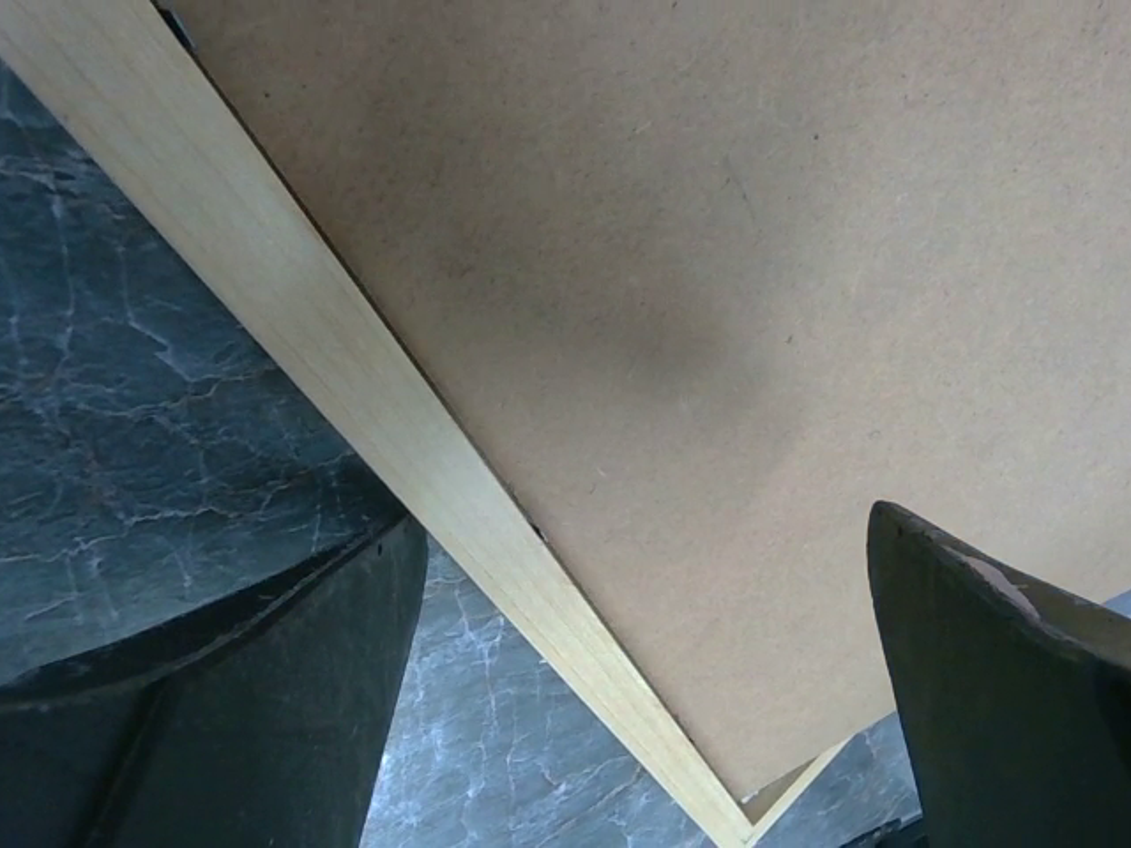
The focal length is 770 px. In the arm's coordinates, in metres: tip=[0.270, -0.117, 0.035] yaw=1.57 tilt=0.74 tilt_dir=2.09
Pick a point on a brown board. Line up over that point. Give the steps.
Brown board: at (797, 260)
Spot straight below the gripper: (589, 480)
Error right in the image: about 0.042 m
Error up in the image: about 0.043 m
Image right, in the arm's axes = (cos(yaw), sin(yaw)) = (cos(1.57), sin(1.57)) = (0.001, 1.000)
Image up, in the arm's axes = (-sin(yaw), cos(yaw)) = (-1.000, 0.001)
Move = error right * image right + error up * image up = 0.042 * (0.001, 1.000) + 0.043 * (-1.000, 0.001) = (-0.043, 0.042) m
Goal = tip + move = (0.270, -0.117) + (-0.043, 0.042) = (0.227, -0.075) m
Distance to move = sqrt((-0.043)^2 + 0.042^2) = 0.060 m
Lined up already (within 0.02 m)? 0.060 >= 0.02, so no
